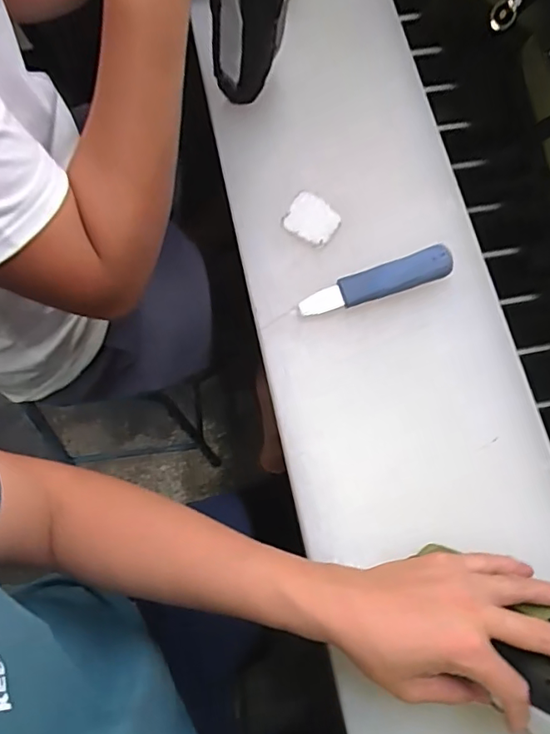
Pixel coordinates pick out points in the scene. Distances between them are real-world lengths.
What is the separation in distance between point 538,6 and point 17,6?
0.595 meters

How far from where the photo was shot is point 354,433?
1.576 feet

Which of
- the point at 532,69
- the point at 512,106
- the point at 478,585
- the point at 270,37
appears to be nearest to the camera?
the point at 478,585

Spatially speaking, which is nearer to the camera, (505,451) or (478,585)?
(478,585)

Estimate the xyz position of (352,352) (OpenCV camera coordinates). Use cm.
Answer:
(7.5, -1.0, 51.7)

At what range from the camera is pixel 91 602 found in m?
0.501

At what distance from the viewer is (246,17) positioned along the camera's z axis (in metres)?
0.560

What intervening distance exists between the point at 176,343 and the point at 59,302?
26.1cm

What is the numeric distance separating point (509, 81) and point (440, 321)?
0.400 m

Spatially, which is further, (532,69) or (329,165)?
(532,69)

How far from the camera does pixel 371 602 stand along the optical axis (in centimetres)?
33.8

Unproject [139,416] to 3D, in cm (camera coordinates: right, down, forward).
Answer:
(-32.0, 12.7, 127.6)

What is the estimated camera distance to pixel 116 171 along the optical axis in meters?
0.466

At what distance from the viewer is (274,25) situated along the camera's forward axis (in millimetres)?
575

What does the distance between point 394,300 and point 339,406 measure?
12.4 cm

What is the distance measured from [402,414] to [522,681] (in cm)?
24.1

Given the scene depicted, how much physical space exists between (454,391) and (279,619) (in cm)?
27.0

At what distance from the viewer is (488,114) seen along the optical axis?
761 mm

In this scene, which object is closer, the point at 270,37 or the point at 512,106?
the point at 270,37

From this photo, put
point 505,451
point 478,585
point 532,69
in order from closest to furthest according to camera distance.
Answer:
point 478,585, point 505,451, point 532,69

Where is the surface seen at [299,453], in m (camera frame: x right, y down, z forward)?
(0.023, 0.079, 0.470)

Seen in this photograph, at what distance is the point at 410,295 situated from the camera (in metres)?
0.540

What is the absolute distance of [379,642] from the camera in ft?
1.059
